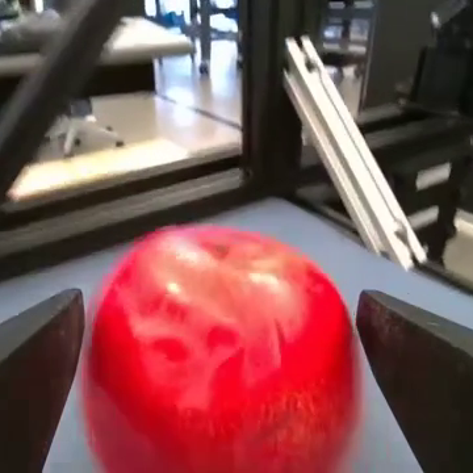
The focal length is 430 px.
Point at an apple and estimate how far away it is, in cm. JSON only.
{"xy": [222, 347], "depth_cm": 8.9}
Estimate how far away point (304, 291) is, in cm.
9.9
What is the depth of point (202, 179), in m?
0.317
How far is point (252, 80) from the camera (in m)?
0.271
